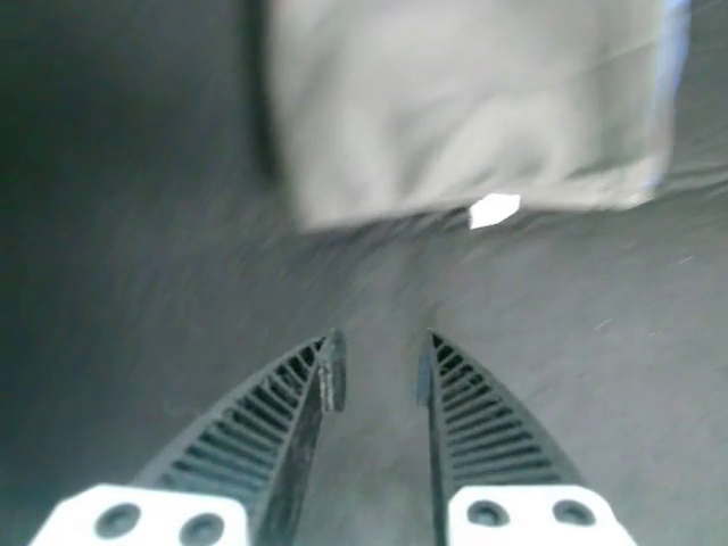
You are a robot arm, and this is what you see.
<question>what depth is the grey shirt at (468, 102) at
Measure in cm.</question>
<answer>Close to 23.4cm.</answer>
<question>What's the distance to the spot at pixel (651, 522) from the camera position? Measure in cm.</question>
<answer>Its depth is about 28.5cm.</answer>
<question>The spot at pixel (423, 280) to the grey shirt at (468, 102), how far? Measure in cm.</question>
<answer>Roughly 9.1cm in a straight line.</answer>
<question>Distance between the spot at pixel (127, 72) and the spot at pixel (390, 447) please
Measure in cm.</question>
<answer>Roughly 23.8cm in a straight line.</answer>
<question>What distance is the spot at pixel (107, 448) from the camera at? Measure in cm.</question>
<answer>Roughly 28.4cm.</answer>
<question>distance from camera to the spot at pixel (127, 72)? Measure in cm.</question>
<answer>About 26.0cm from the camera.</answer>
